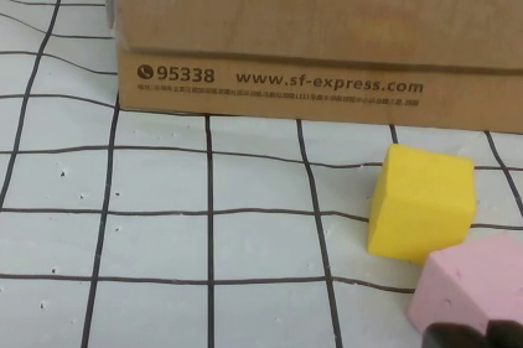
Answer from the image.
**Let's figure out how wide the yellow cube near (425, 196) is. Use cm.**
4.2 cm

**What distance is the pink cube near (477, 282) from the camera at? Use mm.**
270 mm

